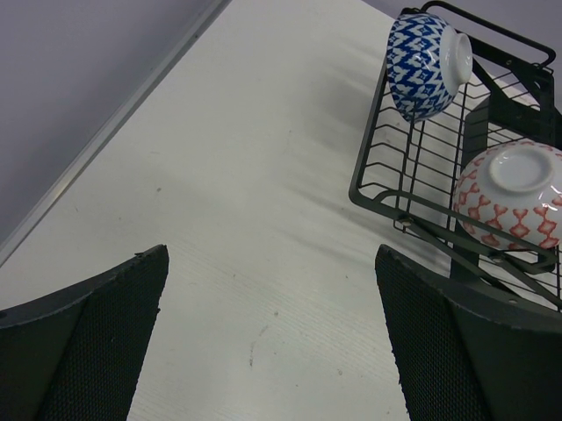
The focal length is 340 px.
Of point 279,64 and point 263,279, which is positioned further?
point 279,64

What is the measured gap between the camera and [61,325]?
0.080 metres

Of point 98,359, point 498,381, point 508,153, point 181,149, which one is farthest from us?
point 181,149

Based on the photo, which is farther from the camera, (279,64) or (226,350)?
(279,64)

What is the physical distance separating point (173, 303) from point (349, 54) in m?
0.438

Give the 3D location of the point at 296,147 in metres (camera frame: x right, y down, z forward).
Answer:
(0.013, -0.087, 0.452)

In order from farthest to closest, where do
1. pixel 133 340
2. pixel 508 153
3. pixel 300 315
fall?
1. pixel 300 315
2. pixel 508 153
3. pixel 133 340

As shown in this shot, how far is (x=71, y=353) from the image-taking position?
84 millimetres

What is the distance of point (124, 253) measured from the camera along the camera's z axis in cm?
36.6

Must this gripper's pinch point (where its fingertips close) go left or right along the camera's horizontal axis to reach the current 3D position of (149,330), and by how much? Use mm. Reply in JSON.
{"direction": "left", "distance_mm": 45}

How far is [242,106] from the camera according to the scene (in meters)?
0.457

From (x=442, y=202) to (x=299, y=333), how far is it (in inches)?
10.44

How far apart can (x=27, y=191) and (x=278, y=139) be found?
30.3 centimetres

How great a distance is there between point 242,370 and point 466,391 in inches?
12.29

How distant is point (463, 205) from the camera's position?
340mm

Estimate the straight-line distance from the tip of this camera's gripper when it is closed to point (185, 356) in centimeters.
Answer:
24.8

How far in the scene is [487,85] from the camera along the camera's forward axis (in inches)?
17.85

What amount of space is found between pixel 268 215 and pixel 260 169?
0.200 feet

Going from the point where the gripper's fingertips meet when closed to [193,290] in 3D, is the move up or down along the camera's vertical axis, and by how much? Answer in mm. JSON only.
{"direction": "down", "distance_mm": 59}

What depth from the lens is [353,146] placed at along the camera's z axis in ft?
1.543

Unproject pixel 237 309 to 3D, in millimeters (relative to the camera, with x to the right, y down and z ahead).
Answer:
(-53, 104, 370)

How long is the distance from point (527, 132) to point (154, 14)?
1.836ft

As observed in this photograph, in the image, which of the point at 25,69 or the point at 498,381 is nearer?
the point at 498,381

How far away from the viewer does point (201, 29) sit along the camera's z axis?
49.9cm

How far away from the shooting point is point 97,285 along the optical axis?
10.0cm

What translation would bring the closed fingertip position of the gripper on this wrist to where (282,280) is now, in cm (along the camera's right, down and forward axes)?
(0.3, 5.2, 24.1)

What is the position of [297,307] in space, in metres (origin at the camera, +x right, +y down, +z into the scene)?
(0.012, 0.105, 0.383)
